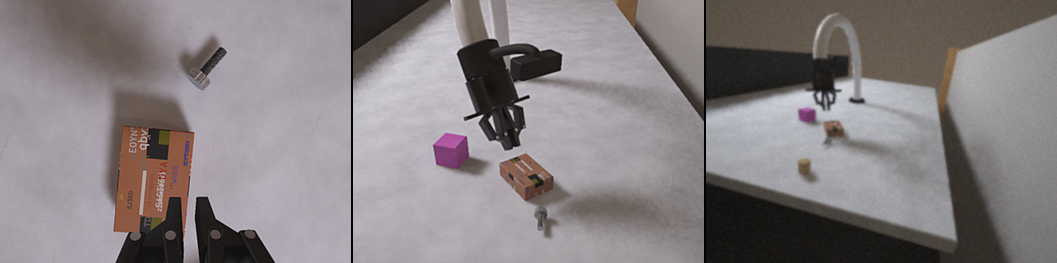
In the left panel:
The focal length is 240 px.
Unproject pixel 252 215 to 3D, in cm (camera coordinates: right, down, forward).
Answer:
(6.7, 7.4, 20.7)

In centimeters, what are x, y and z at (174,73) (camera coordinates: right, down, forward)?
(-0.1, -4.9, 20.3)

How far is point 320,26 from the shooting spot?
0.205m

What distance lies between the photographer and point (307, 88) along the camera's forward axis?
0.206 meters

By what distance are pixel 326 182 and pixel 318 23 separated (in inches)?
5.36

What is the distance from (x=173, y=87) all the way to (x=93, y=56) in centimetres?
7.1

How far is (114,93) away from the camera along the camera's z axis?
20.2cm

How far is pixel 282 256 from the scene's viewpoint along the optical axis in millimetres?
208

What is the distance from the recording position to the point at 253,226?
0.680 feet

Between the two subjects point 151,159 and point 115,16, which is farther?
point 115,16

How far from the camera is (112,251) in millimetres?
204

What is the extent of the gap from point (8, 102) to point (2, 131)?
25 mm

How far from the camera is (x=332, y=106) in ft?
0.679

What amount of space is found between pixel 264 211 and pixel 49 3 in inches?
9.88

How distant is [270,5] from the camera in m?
0.204

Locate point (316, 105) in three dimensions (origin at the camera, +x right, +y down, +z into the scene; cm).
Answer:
(12.1, -2.2, 20.7)

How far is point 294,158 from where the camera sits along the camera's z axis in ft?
0.679

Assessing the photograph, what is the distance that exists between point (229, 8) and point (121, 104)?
121mm

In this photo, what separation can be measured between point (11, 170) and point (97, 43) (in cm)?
12.9
